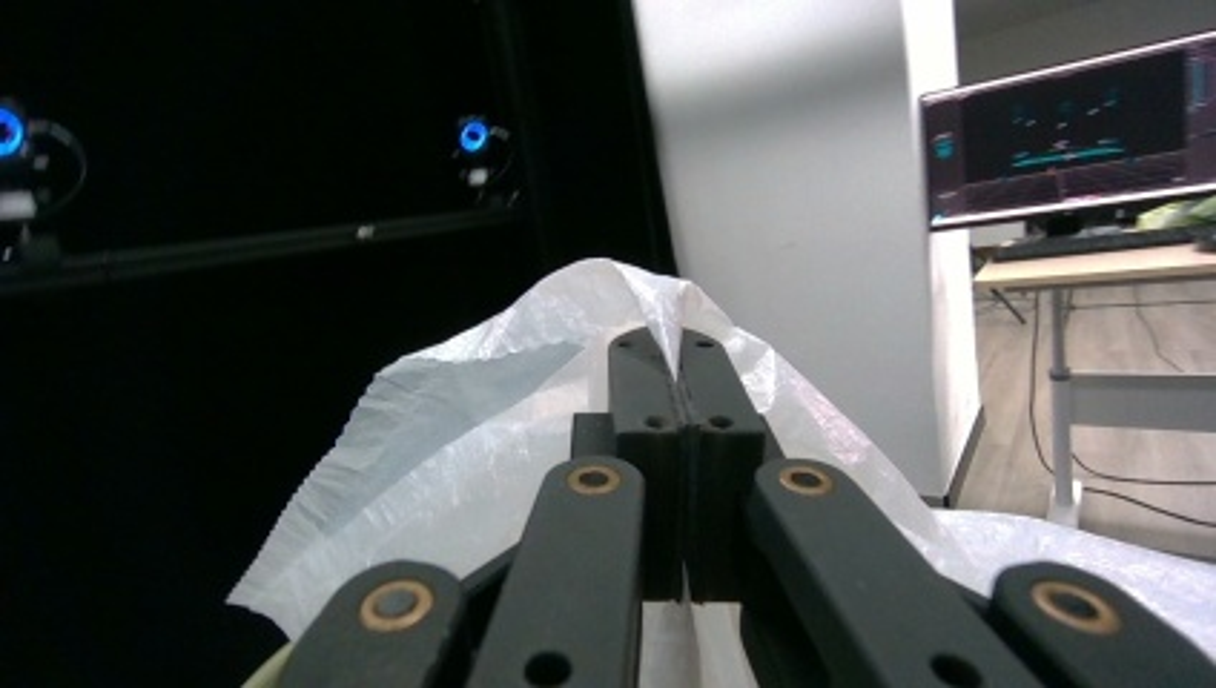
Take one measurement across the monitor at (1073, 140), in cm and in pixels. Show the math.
Actual size ≈ 32.5 cm
Opposite edges: (1062, 68), (1084, 204)
Size in pixels = √((1084 - 1062)² + (204 - 68)²) = 138 px
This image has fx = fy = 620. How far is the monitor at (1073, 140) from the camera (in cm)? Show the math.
Depth = focal length · actual size / size in pixels = 620 · 32.5 / 138 = 146.0 cm
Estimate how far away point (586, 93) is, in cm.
155.9
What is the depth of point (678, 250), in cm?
203.4
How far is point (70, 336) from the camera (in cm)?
91.1
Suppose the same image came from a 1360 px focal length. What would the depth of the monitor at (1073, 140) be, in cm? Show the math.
Depth = focal length · actual size / size in pixels = 1360 · 32.5 / 138 = 320.3 cm
